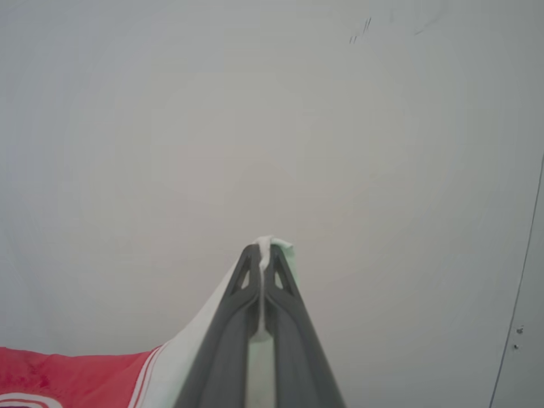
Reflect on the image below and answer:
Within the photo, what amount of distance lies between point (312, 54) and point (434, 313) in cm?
44.9

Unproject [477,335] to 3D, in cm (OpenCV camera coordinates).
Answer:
(34.2, 21.8, 45.0)

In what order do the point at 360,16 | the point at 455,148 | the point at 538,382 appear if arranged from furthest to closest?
the point at 538,382 → the point at 455,148 → the point at 360,16

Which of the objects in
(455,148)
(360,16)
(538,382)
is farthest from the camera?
(538,382)

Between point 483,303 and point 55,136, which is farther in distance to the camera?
point 55,136

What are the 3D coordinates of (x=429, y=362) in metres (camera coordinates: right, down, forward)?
(0.286, 0.289, 0.490)

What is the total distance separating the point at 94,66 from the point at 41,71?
112 millimetres

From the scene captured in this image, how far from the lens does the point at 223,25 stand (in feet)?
1.28

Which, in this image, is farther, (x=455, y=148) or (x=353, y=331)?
(x=353, y=331)

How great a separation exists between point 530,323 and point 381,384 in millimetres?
277

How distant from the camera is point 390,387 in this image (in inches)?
20.77

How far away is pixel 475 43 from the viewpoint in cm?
33.6

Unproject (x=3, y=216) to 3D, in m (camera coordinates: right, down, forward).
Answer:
(-0.584, 0.026, 0.567)

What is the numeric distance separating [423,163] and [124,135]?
475mm

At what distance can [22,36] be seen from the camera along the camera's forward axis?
455 millimetres

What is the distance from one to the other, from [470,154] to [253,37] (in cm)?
33.3

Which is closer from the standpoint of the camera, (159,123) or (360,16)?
(360,16)

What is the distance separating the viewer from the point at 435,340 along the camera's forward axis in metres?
0.48

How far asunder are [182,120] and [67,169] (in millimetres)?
260

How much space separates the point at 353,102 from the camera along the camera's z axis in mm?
387

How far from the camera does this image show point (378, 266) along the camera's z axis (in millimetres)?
480

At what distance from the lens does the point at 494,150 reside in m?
0.38

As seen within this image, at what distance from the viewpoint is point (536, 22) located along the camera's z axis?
0.31 metres
